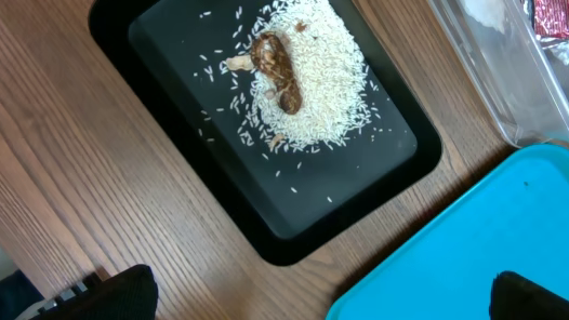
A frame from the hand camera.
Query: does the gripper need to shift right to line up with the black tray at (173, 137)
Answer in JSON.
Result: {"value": false}
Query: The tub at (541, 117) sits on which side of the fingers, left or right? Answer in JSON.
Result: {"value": "right"}
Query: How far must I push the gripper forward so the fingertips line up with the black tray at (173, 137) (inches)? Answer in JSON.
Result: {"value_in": 9.1}
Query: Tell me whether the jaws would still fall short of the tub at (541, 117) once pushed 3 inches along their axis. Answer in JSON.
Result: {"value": true}
